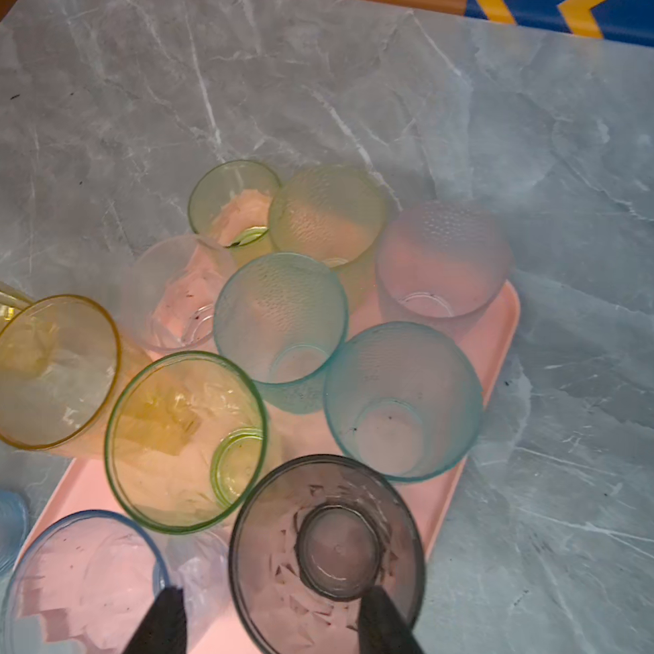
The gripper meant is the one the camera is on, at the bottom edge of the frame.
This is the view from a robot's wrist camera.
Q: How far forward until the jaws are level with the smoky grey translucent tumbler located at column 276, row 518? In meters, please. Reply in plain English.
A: 0.106 m more.
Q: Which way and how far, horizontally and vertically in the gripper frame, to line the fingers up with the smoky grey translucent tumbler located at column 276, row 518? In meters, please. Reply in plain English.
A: It's 0.003 m left and 0.082 m down.
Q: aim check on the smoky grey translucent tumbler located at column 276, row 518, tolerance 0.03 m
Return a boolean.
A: False
